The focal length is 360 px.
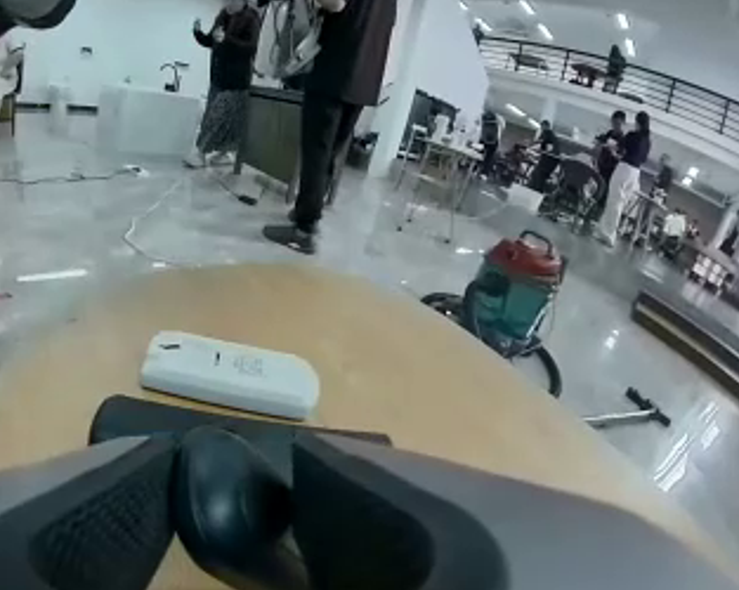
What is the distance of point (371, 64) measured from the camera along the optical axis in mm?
1476

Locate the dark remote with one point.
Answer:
(232,506)

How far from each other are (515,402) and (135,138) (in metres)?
3.301

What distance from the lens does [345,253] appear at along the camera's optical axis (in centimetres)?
189.8

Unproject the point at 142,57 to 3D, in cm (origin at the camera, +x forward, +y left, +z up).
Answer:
(408.1, 326.2, 380.5)

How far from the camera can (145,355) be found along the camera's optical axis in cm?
23.7

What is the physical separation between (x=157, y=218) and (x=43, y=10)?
67.14 inches

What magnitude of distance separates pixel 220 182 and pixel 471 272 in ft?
5.970

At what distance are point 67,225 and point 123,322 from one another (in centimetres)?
139.3

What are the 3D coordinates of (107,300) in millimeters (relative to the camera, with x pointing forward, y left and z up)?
(265, 234, -10)

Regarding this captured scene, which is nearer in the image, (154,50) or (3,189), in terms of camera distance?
(3,189)

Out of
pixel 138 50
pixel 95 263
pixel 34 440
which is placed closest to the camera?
pixel 34 440

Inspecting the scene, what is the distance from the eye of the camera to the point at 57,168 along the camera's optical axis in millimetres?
1623

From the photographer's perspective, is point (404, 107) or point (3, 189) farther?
point (404, 107)

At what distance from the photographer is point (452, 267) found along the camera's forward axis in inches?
90.47

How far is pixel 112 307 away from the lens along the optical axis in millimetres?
262

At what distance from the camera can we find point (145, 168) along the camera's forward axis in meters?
2.133

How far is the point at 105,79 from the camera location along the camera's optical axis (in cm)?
384.6
